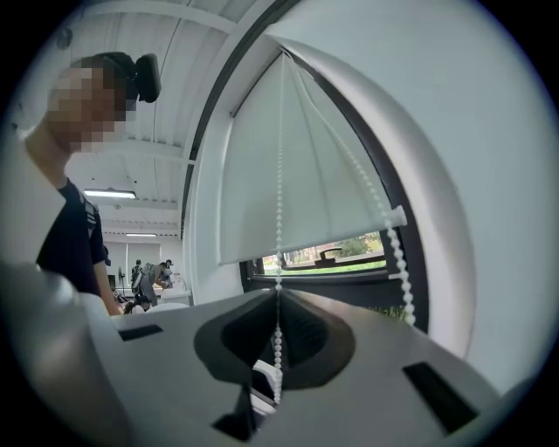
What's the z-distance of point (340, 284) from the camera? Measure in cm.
Close to 33.5 cm.

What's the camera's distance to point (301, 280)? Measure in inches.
About 17.0 in.

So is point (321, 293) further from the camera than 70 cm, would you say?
no

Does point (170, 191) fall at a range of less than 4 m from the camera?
yes

